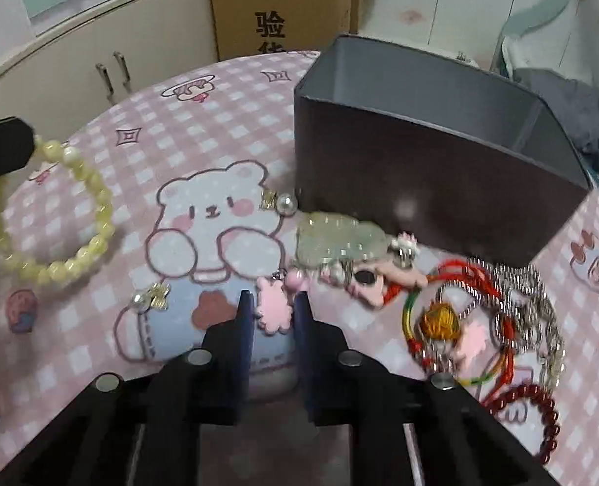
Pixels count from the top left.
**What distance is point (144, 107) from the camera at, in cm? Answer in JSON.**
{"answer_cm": 22.3}

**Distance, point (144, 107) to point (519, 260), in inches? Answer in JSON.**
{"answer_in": 11.8}

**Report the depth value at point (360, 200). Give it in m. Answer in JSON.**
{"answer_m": 0.143}

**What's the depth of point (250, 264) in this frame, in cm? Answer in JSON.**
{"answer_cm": 14.1}

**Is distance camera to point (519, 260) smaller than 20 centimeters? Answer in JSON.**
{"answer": true}

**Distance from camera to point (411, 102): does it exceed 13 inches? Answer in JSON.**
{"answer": false}

